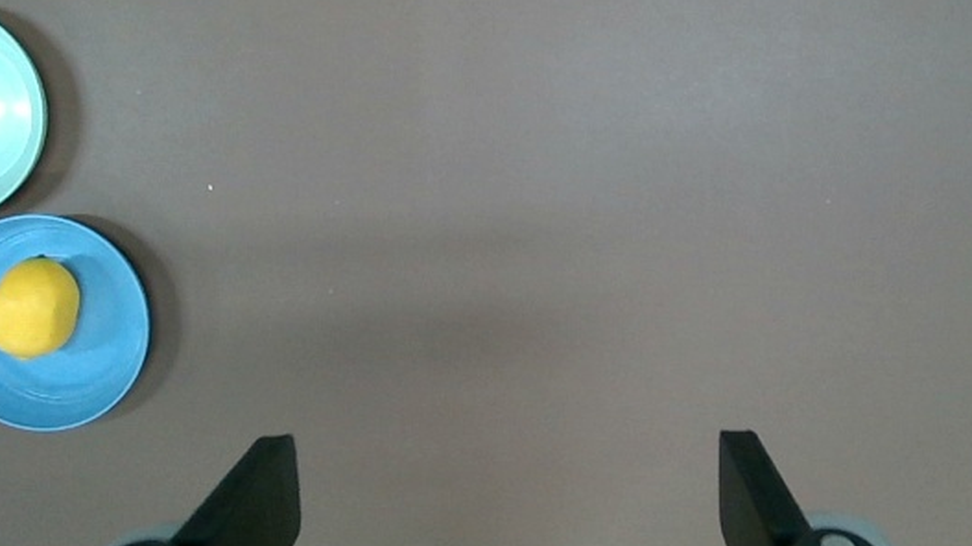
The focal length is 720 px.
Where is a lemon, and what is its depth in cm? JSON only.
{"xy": [37, 294], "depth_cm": 60.2}
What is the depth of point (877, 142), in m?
0.636
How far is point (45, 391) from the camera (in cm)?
65.3
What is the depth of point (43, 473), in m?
0.677
